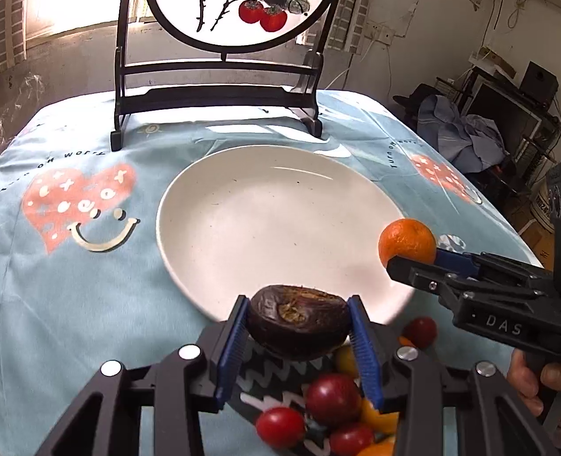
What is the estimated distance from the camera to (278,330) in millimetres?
97

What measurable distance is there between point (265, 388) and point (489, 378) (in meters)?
0.160

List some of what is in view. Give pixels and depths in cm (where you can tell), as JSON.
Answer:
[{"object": "dark brown wrinkled fruit", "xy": [298, 323], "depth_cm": 9.9}, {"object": "table", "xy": [54, 296]}]

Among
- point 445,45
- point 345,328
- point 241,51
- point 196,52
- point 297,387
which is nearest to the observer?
point 345,328

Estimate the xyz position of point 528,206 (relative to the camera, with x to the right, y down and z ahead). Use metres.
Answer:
(1.265, -0.120, 0.956)

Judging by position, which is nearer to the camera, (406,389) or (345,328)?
(406,389)

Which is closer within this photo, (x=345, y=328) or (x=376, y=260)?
(x=345, y=328)

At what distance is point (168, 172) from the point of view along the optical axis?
1.022 ft

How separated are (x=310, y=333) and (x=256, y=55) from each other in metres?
1.117

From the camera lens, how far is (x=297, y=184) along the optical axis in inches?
13.33

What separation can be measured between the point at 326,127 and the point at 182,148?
0.284 m

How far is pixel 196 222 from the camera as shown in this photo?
0.851ft

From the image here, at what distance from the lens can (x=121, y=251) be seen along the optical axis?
223mm

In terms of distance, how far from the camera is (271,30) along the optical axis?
14.00 inches

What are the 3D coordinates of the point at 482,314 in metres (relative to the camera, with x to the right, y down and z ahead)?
(0.098, 0.042, 0.101)

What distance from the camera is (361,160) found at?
418mm

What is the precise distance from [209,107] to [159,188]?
0.843 ft

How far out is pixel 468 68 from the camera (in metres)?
1.162
